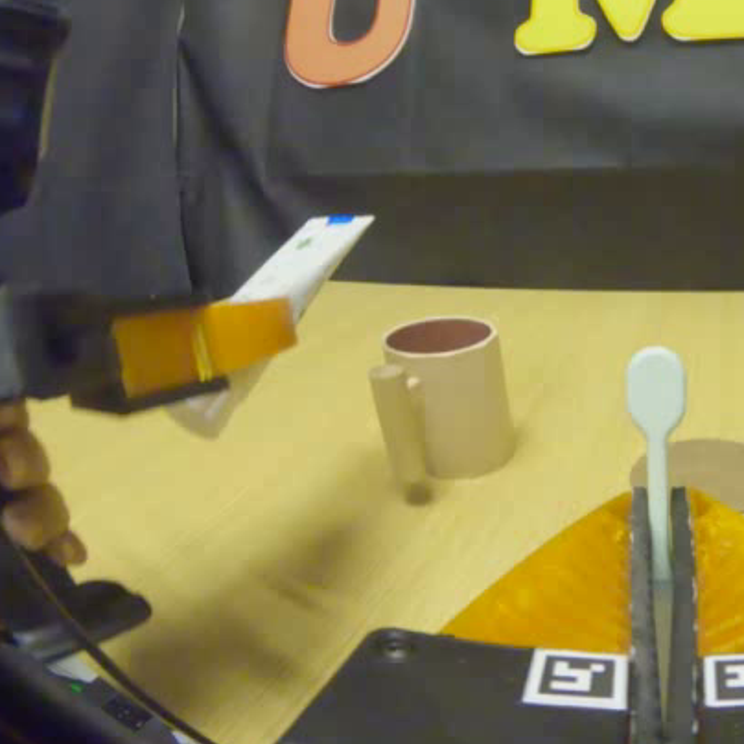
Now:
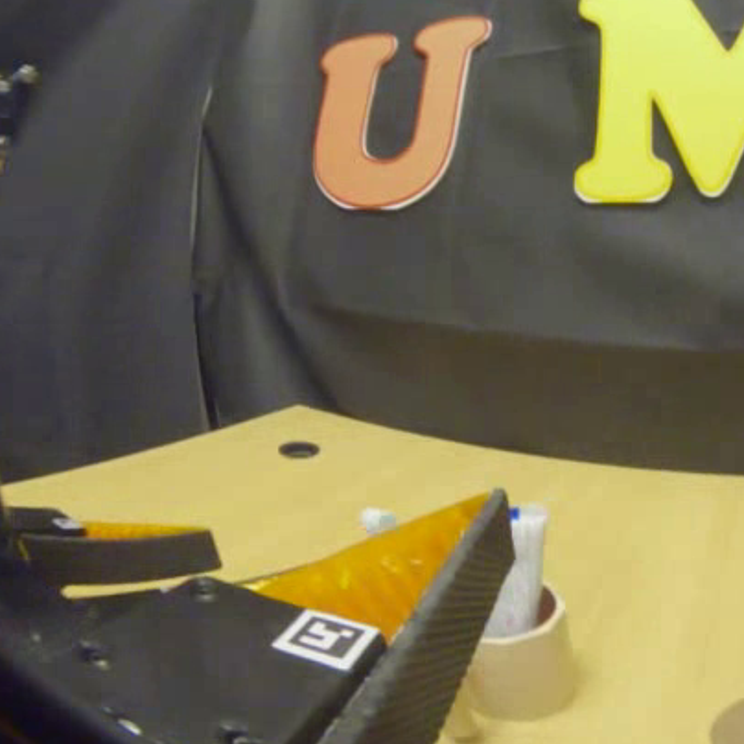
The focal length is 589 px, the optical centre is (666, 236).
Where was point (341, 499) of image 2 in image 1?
[314, 343]
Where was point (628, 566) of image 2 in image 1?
[568, 343]
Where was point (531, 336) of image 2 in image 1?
[481, 172]
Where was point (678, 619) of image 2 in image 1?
[608, 374]
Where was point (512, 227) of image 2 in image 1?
[463, 82]
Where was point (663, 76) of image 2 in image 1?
out of view
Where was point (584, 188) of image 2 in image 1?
[523, 43]
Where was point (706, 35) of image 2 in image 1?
out of view
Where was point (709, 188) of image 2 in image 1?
[628, 34]
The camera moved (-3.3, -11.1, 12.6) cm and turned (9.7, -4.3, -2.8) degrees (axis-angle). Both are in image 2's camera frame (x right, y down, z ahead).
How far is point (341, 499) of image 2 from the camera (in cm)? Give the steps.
In image 1: (314, 343)
Lens distortion: too large to triangulate
Depth ~ 51.3 cm
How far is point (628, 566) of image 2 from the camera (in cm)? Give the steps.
In image 1: (568, 343)
Lens distortion: too large to triangulate
Depth ~ 44.7 cm
